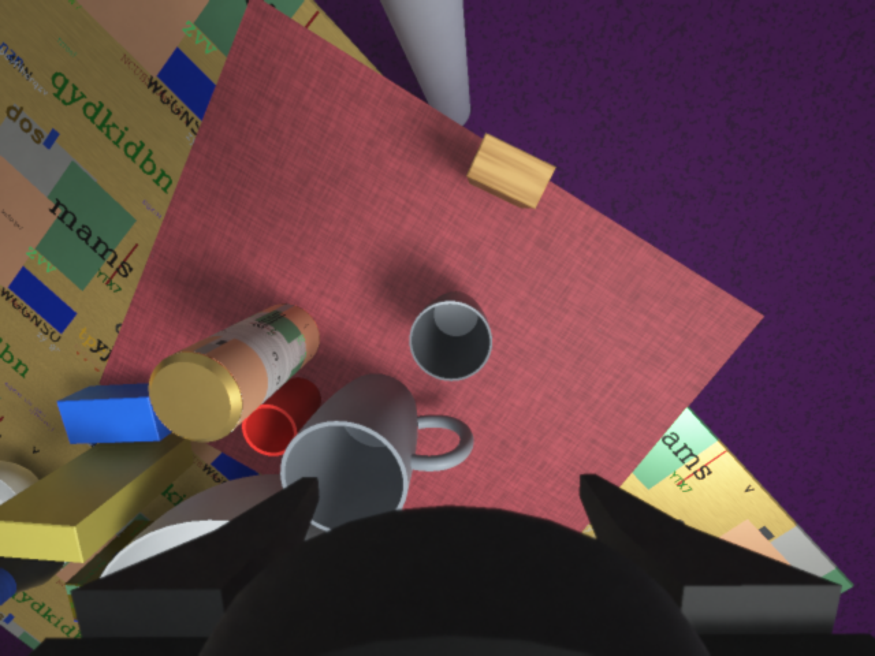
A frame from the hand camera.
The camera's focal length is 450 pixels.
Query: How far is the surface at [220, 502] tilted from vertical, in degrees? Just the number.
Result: 4
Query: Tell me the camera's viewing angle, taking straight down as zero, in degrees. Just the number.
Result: 16
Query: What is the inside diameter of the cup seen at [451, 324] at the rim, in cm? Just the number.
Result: 4.9
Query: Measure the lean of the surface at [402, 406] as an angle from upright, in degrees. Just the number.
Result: 5
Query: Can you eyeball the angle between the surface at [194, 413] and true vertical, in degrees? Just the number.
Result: 90
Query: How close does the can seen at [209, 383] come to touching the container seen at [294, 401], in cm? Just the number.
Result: 0.9
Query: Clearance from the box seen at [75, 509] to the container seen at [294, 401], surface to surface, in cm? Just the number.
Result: 9.2
